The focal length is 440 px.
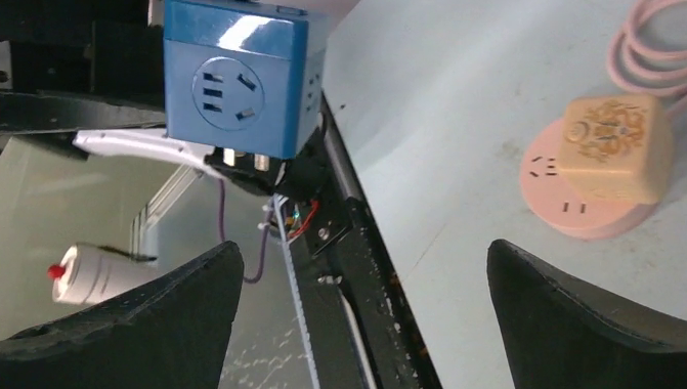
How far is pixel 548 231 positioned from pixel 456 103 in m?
0.18

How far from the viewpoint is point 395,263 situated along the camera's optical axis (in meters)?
0.47

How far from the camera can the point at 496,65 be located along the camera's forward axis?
456mm

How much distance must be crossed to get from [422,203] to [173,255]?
552mm

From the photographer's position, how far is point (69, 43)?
235 mm

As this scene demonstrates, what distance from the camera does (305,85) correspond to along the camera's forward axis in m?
0.18

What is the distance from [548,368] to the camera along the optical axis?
96mm

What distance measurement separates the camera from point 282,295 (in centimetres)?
57.4

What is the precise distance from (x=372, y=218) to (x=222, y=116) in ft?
1.14

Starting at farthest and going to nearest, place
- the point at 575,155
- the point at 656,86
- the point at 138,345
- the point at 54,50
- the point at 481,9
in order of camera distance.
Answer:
the point at 481,9 → the point at 656,86 → the point at 575,155 → the point at 54,50 → the point at 138,345

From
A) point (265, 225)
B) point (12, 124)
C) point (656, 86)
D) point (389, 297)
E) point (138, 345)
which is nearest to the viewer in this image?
point (138, 345)

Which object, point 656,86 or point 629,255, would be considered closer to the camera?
point 629,255

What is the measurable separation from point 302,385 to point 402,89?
36.9 cm

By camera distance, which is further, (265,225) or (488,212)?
(265,225)

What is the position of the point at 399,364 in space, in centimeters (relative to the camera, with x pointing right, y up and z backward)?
(5.4, -16.4, -42.1)

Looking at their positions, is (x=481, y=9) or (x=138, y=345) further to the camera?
(x=481, y=9)

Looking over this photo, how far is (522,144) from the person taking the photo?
1.330ft

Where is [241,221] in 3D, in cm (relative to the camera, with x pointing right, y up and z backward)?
(-16.0, -4.3, -70.3)

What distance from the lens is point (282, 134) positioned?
187 millimetres

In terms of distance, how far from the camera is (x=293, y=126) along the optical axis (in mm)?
186

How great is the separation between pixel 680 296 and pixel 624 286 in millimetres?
34

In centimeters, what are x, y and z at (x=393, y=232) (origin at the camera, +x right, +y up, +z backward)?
(5.6, -4.2, -48.2)

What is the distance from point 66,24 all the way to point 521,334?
0.26 meters
